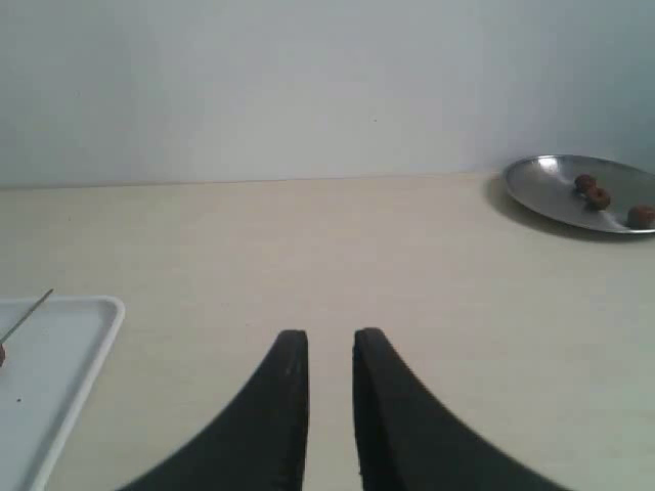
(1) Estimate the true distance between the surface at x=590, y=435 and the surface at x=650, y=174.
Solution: Approx. 19.6 inches.
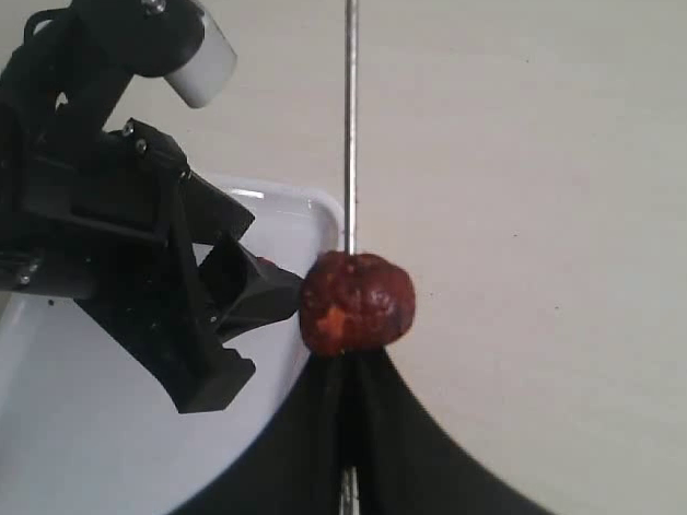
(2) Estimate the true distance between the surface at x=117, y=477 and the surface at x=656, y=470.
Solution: Approx. 9.9 inches.
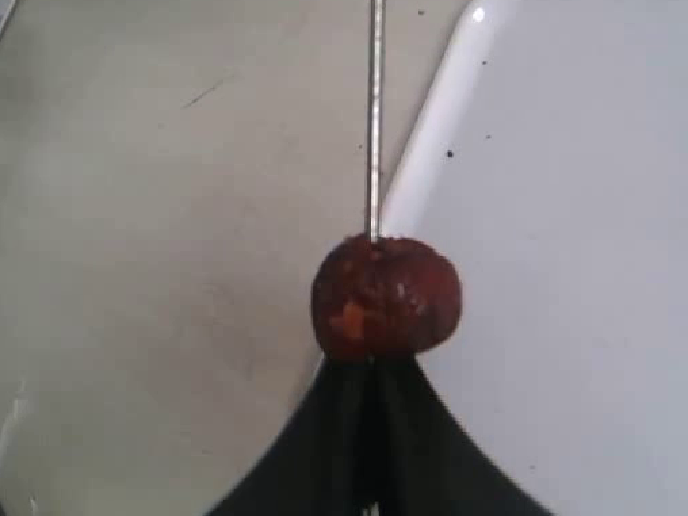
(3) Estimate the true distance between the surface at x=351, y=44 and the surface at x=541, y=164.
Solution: Approx. 6.8 inches.
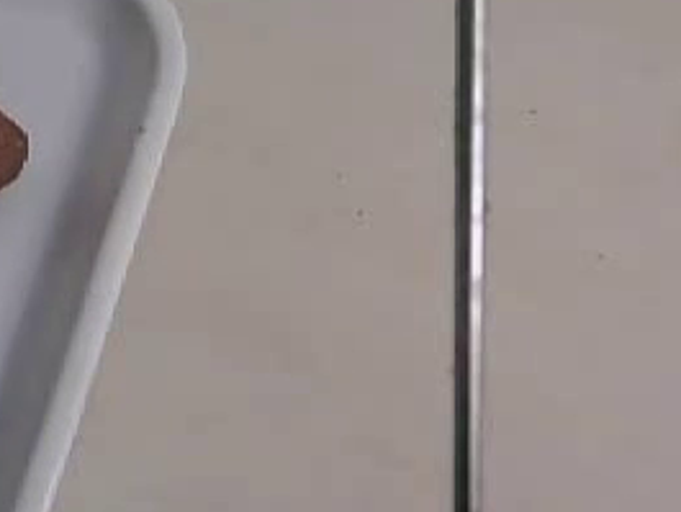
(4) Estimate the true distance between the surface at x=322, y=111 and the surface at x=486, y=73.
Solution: Approx. 1.7 inches.
